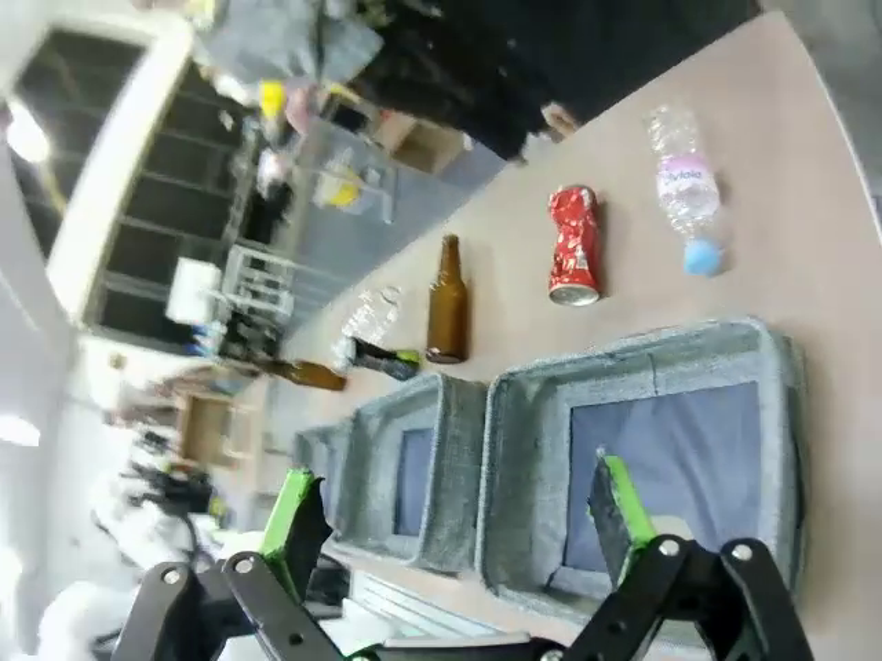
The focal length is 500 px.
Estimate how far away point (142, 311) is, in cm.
461.9
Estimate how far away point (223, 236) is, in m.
4.74
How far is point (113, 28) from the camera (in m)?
3.26
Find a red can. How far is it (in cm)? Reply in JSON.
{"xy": [573, 203], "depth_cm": 50.6}
